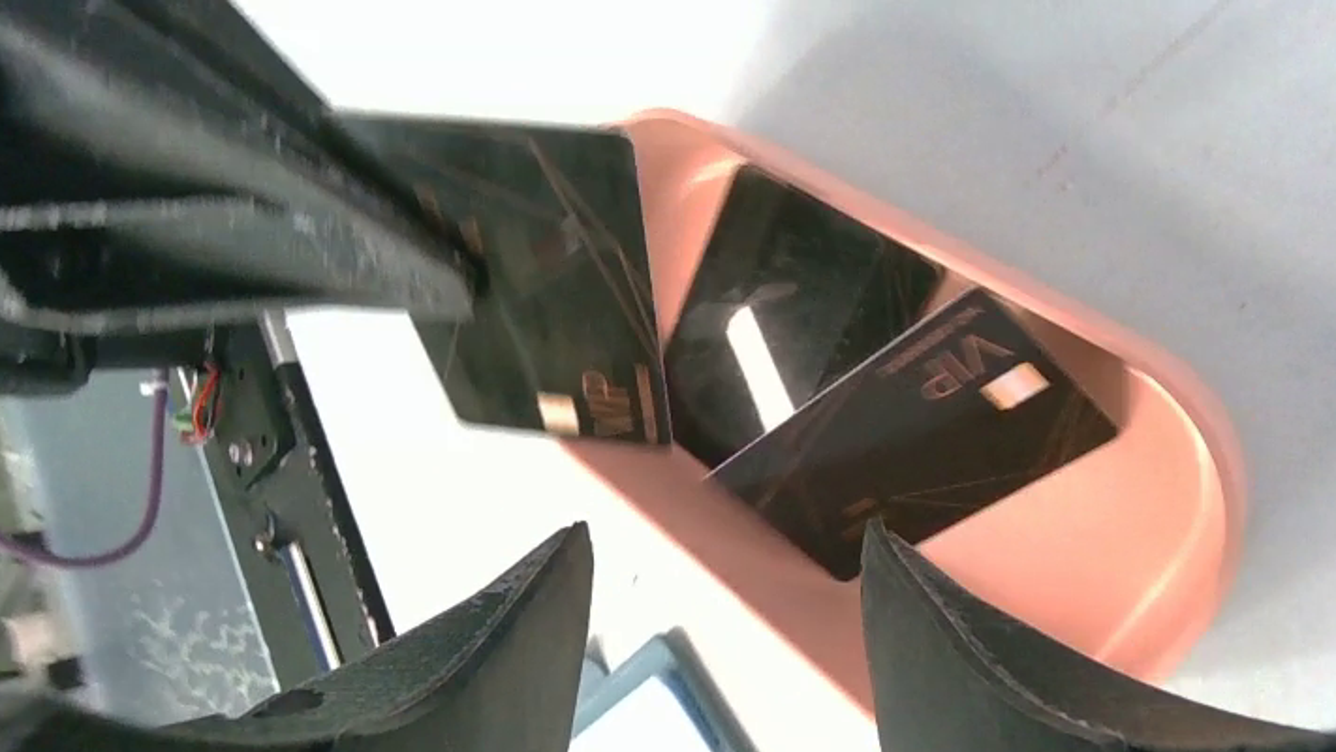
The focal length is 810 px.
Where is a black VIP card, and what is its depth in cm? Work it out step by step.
Pixel: (961, 414)
Opposite edges: (792, 539), (1049, 358)
Size in the image = √((1049 − 792)² + (539 − 358)²) = 314 px
True size ≈ 8.6 cm
Depth = focal length × true size ÷ size in the image = 810 × 8.6 ÷ 314 = 22.2 cm
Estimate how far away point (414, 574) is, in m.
0.379
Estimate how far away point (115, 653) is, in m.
0.651
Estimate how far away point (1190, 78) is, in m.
0.171
